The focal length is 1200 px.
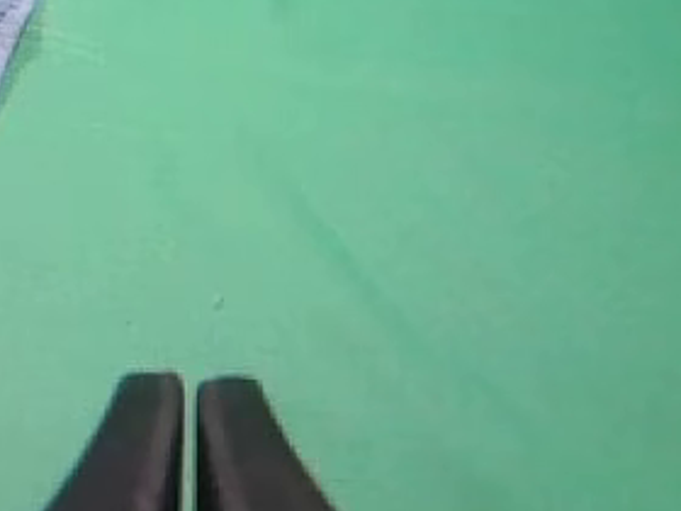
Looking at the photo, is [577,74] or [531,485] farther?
[577,74]

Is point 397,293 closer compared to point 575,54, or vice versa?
point 397,293

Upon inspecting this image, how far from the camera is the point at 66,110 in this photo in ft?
1.150

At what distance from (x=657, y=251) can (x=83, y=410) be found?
16.4cm

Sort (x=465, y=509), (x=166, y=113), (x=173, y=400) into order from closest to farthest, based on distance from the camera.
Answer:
(x=173, y=400), (x=465, y=509), (x=166, y=113)

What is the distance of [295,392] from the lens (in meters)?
0.289

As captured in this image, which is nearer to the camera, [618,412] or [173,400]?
[173,400]

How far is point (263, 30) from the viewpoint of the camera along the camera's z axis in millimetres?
395

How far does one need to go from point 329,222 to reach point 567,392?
76 millimetres

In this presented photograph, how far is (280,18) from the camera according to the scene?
0.402 meters

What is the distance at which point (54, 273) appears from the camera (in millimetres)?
304

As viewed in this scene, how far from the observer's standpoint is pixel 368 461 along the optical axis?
0.916 feet

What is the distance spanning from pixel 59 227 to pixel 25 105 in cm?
5.4

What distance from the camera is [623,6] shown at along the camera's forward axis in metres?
0.436

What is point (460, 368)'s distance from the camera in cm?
30.3

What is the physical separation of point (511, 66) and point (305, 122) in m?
0.079

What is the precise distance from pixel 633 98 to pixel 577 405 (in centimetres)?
13.3

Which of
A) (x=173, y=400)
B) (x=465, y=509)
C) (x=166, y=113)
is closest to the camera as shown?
(x=173, y=400)

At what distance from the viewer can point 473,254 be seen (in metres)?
0.333

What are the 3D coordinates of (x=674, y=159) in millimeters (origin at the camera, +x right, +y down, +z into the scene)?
(99, -30, 375)

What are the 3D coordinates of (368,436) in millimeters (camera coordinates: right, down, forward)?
(6, 41, 284)

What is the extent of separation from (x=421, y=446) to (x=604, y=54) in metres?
0.182

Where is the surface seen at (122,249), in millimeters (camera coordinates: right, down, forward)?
(-57, -1, 313)
